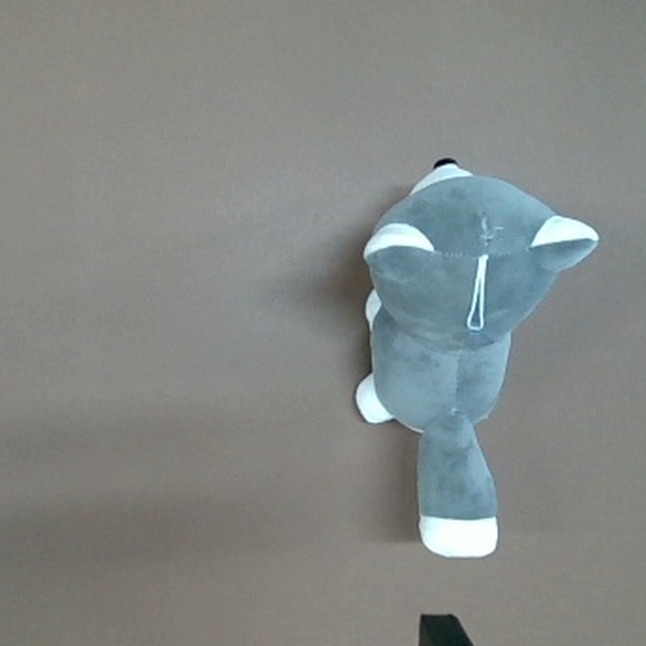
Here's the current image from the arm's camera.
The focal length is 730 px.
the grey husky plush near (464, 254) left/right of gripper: right
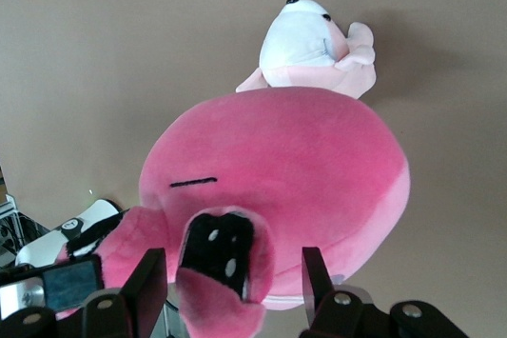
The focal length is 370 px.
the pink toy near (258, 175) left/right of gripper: right
